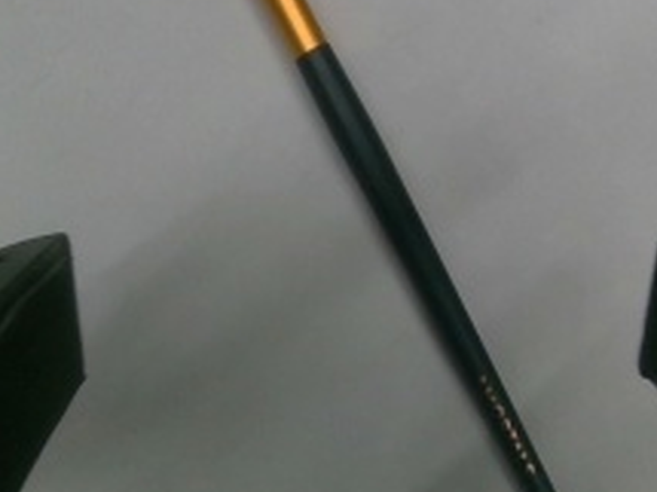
The depth of the spot at pixel <22, 325> is 75 mm.
The distance between the camera and the spot at pixel <279, 316> comes out to 133 mm.
Measured from the camera, the spot at pixel <276, 90> is 132 mm away.
The spot at pixel <145, 59> appears at a camera distance of 127 mm.
The distance between the camera and the spot at pixel <108, 135> comes out to 126 mm.
The vector from the spot at pixel <114, 285> to the spot at pixel <279, 316> has a length of 33 mm.
The depth at the spot at pixel <114, 285> is 128 mm.
